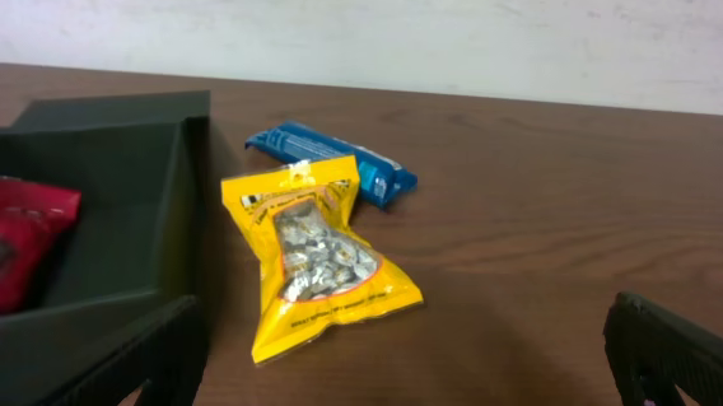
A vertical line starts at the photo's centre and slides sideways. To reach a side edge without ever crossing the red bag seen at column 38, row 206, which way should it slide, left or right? right
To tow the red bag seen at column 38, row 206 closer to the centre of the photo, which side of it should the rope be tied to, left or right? right
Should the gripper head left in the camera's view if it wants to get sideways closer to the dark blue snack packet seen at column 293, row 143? yes
